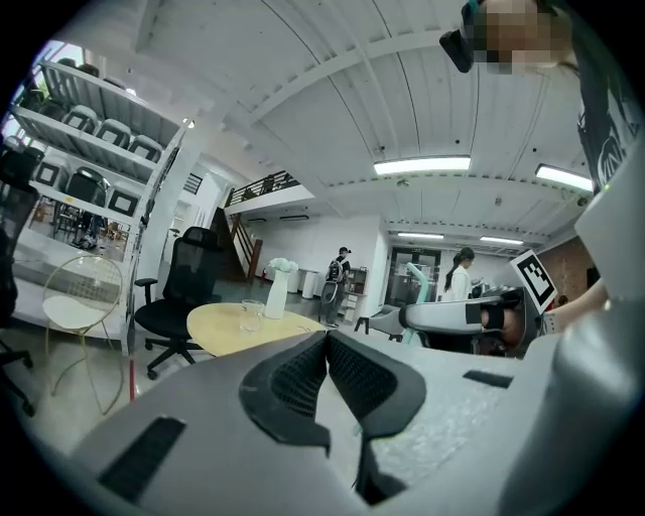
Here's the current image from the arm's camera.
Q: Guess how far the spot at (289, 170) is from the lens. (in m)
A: 2.47 m
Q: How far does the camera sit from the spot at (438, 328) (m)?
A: 0.11 m
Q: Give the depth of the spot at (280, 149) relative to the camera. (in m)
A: 2.08 m
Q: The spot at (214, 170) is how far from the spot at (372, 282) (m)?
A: 7.97 m
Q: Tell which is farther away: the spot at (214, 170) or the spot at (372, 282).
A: the spot at (214, 170)
